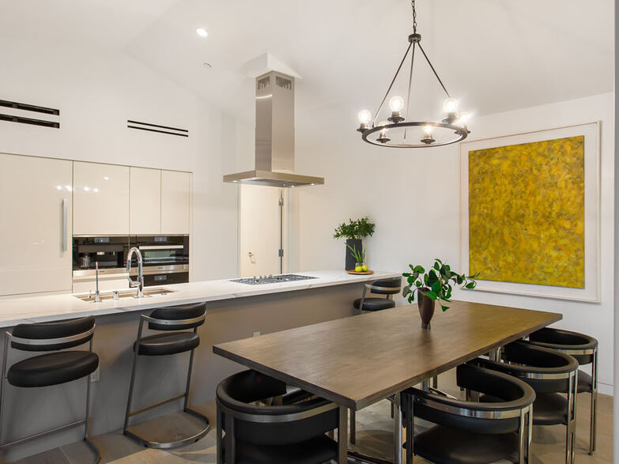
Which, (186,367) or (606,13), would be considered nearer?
(606,13)

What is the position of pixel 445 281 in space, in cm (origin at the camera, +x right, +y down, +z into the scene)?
(78, 29, 242)

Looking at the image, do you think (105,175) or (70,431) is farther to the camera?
(105,175)

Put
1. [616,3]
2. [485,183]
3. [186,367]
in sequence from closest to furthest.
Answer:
[616,3] < [186,367] < [485,183]

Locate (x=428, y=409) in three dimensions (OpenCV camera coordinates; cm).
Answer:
(48, 72, 168)

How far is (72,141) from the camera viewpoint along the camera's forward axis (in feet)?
15.3

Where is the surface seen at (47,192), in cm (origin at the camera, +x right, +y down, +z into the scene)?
(-268, -40, 450)

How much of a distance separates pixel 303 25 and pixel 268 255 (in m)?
3.52

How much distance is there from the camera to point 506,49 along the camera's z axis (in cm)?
332

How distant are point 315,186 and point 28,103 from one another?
343 centimetres

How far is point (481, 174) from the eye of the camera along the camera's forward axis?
425 cm

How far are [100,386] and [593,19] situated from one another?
4.16 metres

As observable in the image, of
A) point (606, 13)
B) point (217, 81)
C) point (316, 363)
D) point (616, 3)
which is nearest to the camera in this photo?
point (616, 3)

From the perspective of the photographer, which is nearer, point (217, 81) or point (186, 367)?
point (186, 367)

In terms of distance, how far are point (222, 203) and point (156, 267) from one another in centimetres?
123

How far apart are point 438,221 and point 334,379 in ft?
11.0

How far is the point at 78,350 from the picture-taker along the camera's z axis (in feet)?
9.06

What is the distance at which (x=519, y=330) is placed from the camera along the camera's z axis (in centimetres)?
243

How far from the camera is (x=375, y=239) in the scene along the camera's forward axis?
5318mm

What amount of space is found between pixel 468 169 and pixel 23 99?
14.9 feet

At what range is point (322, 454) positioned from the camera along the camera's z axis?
169 centimetres

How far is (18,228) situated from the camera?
4.33 m

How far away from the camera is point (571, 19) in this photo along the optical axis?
9.41 feet
